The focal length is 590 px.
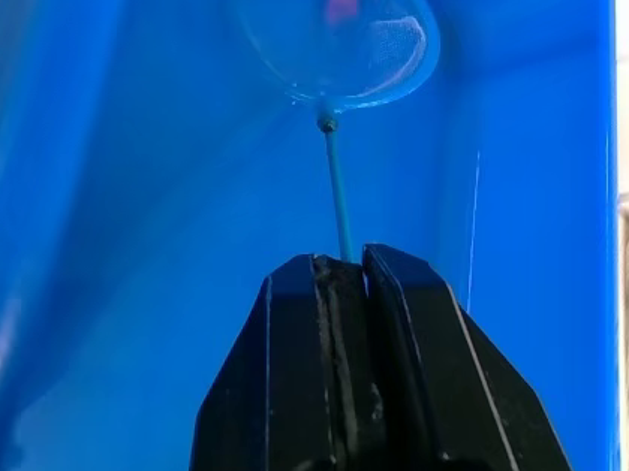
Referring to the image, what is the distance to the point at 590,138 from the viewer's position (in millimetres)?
226

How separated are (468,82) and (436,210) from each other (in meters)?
0.06

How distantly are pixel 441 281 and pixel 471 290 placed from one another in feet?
0.56

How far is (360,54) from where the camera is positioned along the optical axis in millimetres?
182

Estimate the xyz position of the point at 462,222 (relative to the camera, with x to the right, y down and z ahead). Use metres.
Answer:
(0.062, -0.006, 0.246)

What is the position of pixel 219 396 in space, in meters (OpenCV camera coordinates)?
(-0.010, 0.017, 0.063)

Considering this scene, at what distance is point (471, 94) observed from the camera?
262 millimetres

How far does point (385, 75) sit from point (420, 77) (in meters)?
0.01

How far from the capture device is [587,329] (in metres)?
0.21

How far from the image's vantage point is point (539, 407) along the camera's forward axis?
6.4 centimetres

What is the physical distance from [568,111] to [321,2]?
4.61 inches

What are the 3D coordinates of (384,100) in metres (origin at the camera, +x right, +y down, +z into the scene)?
(0.023, -0.044, 0.191)

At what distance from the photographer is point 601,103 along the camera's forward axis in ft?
0.74

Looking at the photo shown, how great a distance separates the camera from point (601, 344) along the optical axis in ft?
0.67

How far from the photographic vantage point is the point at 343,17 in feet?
0.60

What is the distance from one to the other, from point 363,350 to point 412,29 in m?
0.15

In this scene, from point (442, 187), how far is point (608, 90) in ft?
0.24

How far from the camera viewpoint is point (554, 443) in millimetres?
61
